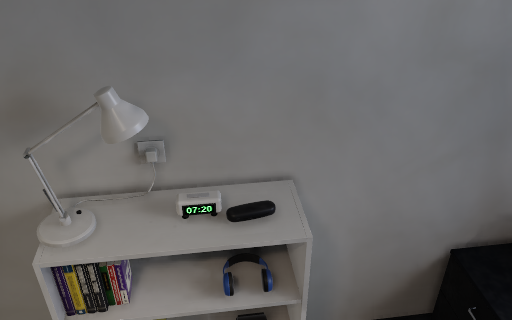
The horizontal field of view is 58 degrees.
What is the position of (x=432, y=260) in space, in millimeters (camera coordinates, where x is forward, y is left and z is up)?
(1961, -755, -430)

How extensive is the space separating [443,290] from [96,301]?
1444mm

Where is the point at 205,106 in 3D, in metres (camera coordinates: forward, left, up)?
(1.431, 0.158, 0.167)

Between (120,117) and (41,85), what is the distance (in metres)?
0.32

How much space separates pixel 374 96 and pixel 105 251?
96.0 centimetres

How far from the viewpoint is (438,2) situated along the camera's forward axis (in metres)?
1.35

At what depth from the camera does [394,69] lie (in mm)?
1451

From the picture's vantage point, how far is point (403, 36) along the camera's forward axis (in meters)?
1.40

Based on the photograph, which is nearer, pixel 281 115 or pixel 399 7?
pixel 399 7

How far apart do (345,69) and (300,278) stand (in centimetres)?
69.1

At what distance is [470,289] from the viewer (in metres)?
1.80

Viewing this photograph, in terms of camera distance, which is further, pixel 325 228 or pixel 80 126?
pixel 325 228

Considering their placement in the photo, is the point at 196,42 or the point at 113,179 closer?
the point at 196,42

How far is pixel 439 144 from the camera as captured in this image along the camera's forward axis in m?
1.63

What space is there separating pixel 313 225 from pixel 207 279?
1.492ft

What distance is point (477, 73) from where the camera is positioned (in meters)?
1.50

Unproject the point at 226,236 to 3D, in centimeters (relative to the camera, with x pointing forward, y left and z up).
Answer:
(136.7, 8.8, -22.8)

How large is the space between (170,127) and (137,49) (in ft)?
0.87

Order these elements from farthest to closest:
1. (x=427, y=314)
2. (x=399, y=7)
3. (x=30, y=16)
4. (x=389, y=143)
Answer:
(x=427, y=314), (x=389, y=143), (x=399, y=7), (x=30, y=16)

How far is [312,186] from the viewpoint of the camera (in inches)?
65.27

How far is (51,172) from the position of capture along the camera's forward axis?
4.862ft

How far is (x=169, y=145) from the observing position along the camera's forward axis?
4.881 feet

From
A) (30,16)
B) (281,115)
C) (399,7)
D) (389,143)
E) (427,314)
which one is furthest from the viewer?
(427,314)
